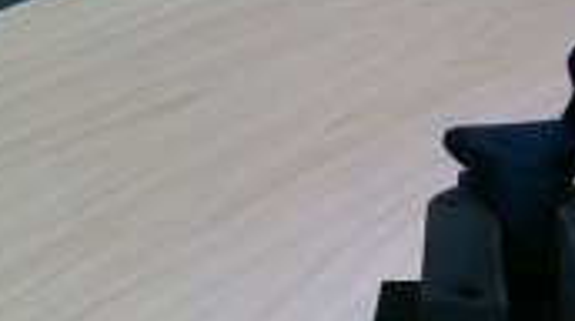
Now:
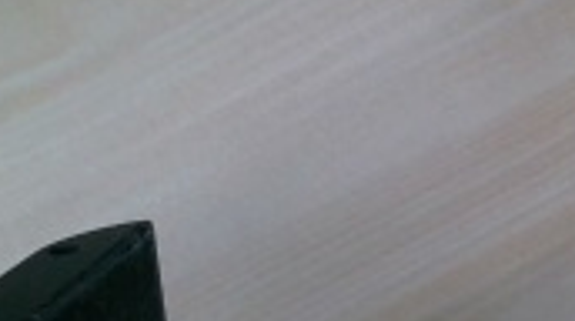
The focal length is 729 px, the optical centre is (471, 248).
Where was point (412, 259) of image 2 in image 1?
out of view
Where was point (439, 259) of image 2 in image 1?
out of view
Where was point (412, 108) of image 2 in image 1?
out of view
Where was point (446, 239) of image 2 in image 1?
out of view
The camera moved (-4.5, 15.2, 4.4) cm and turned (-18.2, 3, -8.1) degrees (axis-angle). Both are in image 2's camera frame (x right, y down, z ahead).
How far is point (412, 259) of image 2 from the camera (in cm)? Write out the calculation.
Same point in image 1: out of view, so can't triangulate
Estimated depth: about 17.8 cm
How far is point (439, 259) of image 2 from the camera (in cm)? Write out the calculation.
Same point in image 1: out of view, so can't triangulate
Estimated depth: about 17.9 cm
